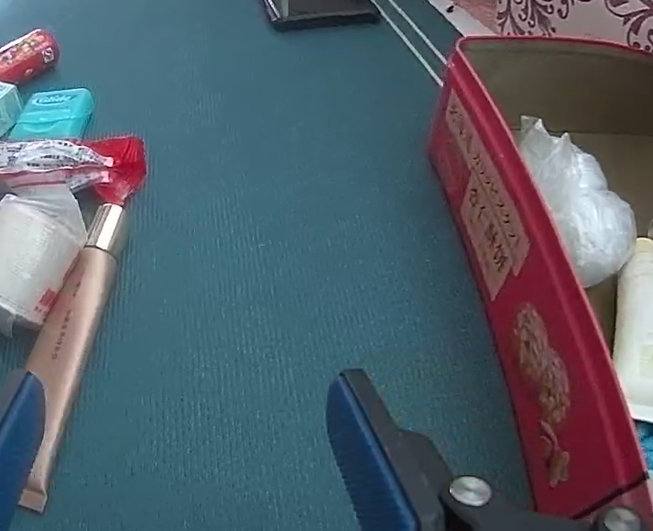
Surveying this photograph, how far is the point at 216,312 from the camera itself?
21.6 centimetres

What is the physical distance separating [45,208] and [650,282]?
23.5 centimetres

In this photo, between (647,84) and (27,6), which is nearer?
(647,84)

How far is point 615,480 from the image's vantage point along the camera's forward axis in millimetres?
129

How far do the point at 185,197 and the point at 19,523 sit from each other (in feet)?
0.525

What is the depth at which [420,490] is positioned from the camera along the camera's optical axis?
0.082 meters

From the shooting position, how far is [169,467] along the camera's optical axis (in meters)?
0.175

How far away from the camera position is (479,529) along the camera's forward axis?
0.075 metres

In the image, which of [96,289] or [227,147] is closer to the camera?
[96,289]

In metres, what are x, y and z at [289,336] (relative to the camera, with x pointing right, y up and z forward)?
(-0.013, -0.026, 0.211)

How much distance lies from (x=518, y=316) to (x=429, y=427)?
0.049 meters

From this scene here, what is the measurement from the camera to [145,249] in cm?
23.3

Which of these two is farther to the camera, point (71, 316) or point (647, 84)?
point (647, 84)

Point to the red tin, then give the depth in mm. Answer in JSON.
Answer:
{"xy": [526, 271], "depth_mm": 187}

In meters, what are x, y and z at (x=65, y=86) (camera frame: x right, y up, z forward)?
(-0.160, 0.113, 0.314)

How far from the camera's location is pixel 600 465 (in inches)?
5.41

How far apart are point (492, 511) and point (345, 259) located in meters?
0.163

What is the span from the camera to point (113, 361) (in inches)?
7.79
